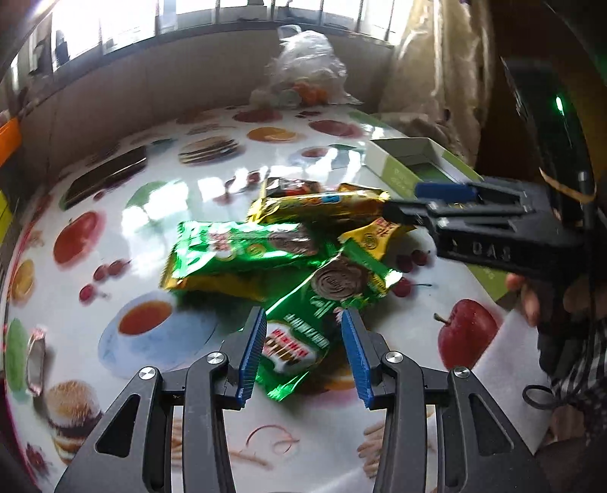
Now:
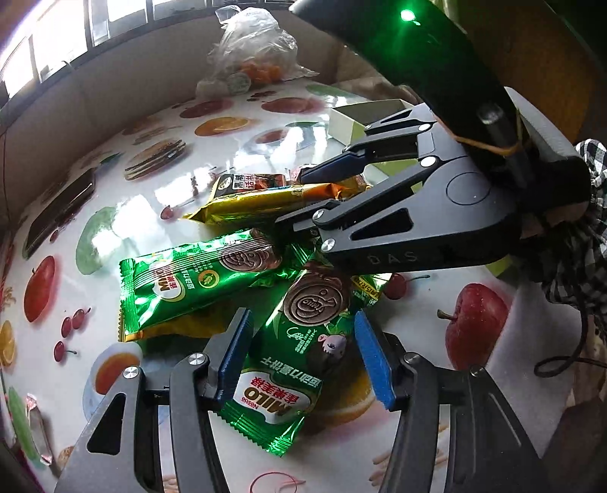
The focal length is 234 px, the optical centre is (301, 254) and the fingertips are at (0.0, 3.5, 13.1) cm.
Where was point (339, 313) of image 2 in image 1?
[354, 295]
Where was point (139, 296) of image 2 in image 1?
[192, 250]
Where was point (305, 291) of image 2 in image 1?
[331, 272]
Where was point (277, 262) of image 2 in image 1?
[314, 251]
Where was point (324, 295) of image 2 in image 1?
[345, 279]
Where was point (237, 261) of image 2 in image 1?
[282, 243]
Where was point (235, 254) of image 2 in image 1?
[280, 238]
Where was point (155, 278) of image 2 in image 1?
[210, 240]
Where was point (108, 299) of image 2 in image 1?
[151, 255]
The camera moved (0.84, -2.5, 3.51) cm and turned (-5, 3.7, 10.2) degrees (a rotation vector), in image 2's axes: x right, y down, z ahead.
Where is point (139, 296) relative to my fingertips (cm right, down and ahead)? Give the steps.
Match in image 1: (192, 250)
Lens distortion: too large to triangulate
Estimated depth ≈ 11.1 cm
Right of the camera ≈ -9.5 cm
Down from the camera ≈ 2.4 cm
From the fingertips = (right, down, depth) − fingertips = (-9.5, 2.4, 11.1) − (0.0, 3.5, 13.1) = (-9.5, -1.1, -2.0) cm
Is that point where the fingertips would close? no
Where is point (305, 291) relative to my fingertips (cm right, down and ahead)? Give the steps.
Match in image 1: (331, 272)
Lens distortion: small
Corrected for the turn = (331, 272) rotated by (5, -3.7, -10.2) degrees = (317, 247)
Parallax in y = 247 − 291 = -44 px
Pixels from centre = 247 − 254 = -7 px
Depth = (focal length × move down − pixels from centre × move ahead) ÷ parallax = (234 × (-2.5) − (-7) × 3.51) ÷ (-44) = (-585 − (-24.57)) ÷ (-44) = -560.43 ÷ (-44) = 12.7 cm
Right of the camera = (x − centre x) × depth ÷ focal length = (305 − 301) × 12.7 ÷ 234 = 0.2 cm
Down from the camera = (y − centre y) × depth ÷ focal length = (291 − 254) × 12.7 ÷ 234 = 2.0 cm
From the fingertips = (right, down, depth) − fingertips = (0.2, 2.0, 12.7) − (0.0, 3.5, 13.1) = (0.2, -1.5, -0.4) cm
Is that point where the fingertips would close? maybe
